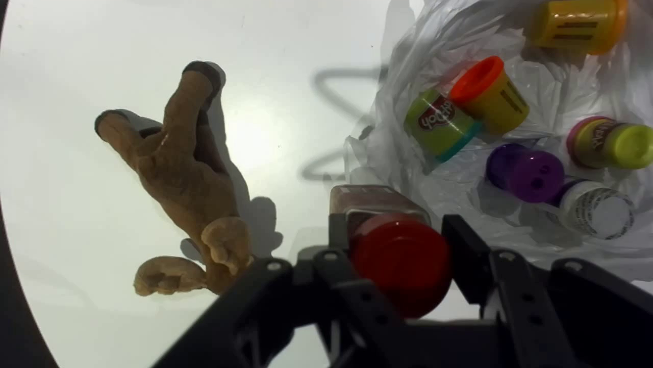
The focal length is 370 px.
> What size is the purple container along its longest edge? Report lengths in millimetres.
67 millimetres
> open gripper how much for the purple container? Report lengths in millimetres.
42 millimetres
> If you stretched a string from the purple container near (524, 170) straight to the orange lid near (477, 79), how long would it be? Report lengths in millimetres.
87 millimetres
